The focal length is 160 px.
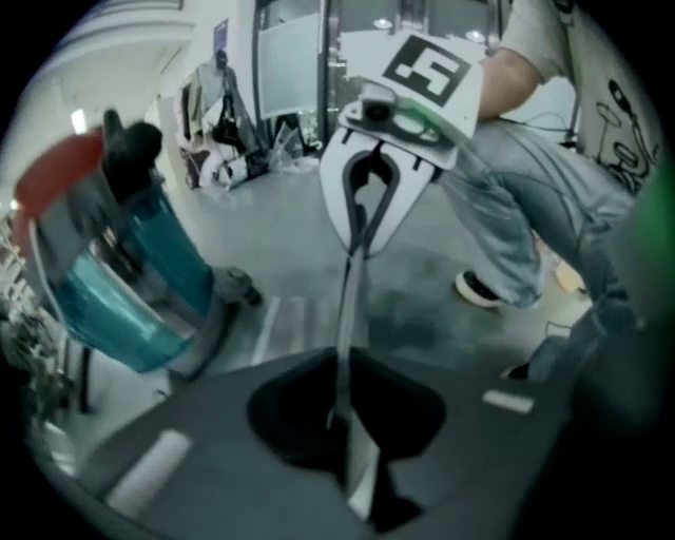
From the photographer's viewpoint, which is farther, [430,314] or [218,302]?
[430,314]

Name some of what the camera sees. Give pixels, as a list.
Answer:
- vacuum cleaner (121, 269)

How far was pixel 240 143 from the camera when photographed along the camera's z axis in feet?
4.094

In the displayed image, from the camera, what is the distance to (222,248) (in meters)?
0.537

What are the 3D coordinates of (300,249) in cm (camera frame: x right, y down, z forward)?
(-13.0, -7.0, 51.8)

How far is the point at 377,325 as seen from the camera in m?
0.348

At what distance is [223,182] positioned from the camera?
101.8 cm

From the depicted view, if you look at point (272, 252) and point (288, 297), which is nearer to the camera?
point (288, 297)

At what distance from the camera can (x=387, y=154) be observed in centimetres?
11.7

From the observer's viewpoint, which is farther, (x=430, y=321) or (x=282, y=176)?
(x=282, y=176)

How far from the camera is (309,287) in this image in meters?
0.410

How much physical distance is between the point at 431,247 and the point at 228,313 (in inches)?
27.29

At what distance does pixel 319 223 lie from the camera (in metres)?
0.638

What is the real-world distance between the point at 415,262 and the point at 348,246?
1.410 feet

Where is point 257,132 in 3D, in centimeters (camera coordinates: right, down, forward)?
(-90.6, -154.9, 132.4)

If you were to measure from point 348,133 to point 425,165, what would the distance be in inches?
2.88

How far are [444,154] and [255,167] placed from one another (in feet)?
5.749

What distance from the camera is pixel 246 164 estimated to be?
3.942 ft
